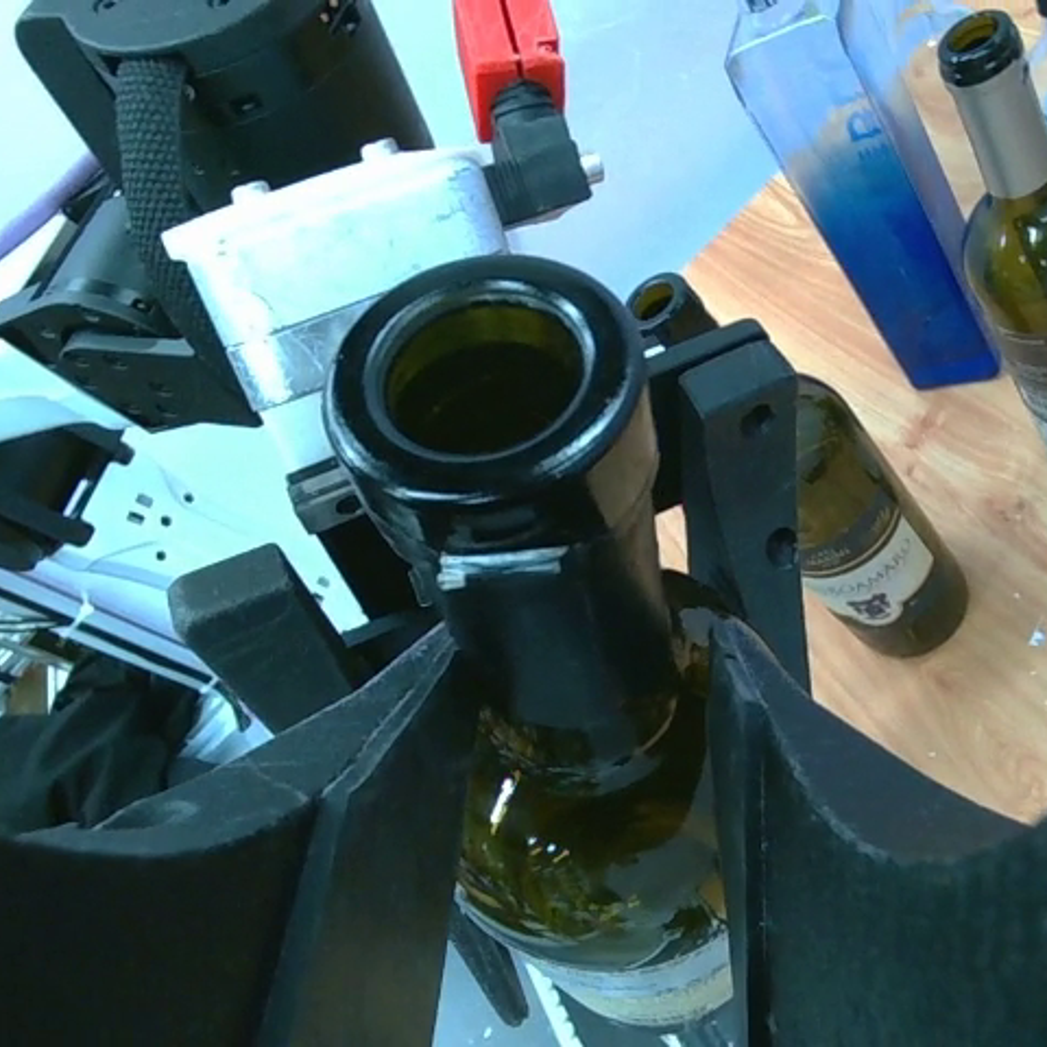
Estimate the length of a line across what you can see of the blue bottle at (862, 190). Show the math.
Real span ≈ 7.4 cm
Edges: (808, 213), (937, 160)
Span in pixels = √((937 - 808)² + (213 - 160)²) = 139 px
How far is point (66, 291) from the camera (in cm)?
25.6
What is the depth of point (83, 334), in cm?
25.8
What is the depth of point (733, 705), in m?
0.11
